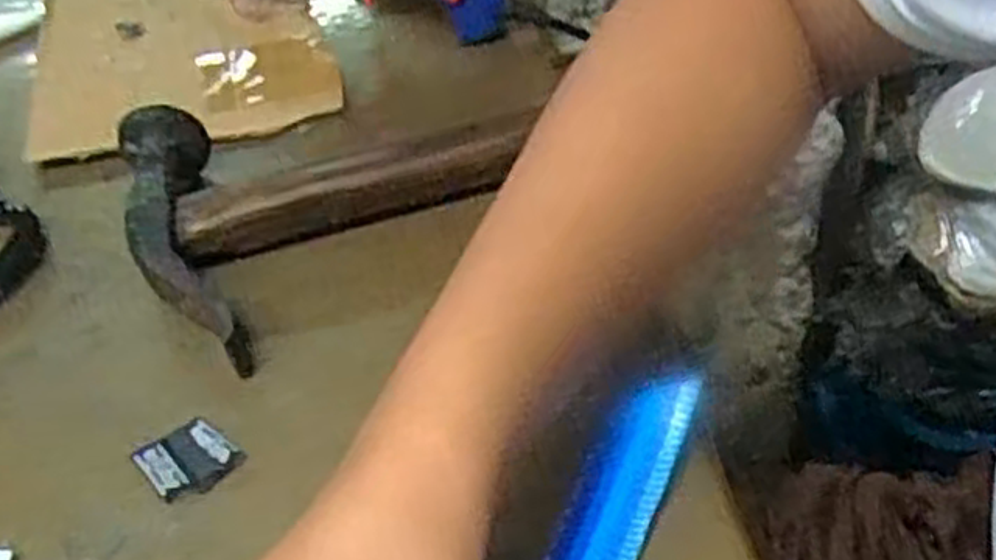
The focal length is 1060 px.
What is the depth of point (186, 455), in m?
0.333
